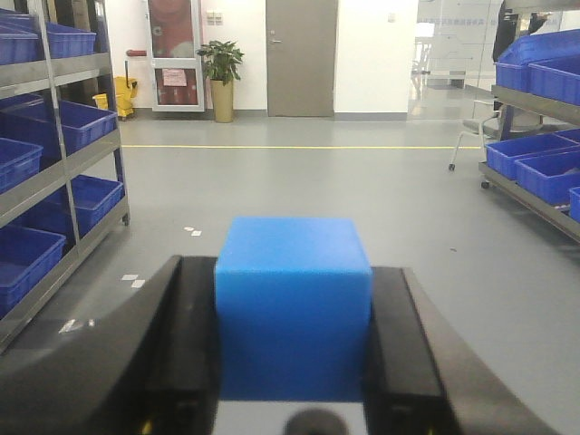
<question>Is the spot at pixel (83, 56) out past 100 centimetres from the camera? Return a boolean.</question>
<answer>True</answer>
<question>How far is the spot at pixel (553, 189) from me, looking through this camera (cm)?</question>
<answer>Approx. 225.9 centimetres</answer>
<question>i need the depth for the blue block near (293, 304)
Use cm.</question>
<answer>Approx. 9.1 centimetres</answer>
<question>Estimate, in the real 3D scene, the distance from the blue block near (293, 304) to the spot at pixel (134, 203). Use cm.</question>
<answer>Approx. 301.4 centimetres</answer>
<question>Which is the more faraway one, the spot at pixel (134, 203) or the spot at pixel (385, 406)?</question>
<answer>The spot at pixel (134, 203)</answer>
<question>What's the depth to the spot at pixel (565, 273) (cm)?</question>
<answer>Approx. 207.7 centimetres</answer>
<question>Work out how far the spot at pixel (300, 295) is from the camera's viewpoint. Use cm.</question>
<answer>Approx. 9.0 centimetres</answer>
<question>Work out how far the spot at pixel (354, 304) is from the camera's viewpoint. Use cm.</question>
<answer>Approx. 9.0 centimetres</answer>
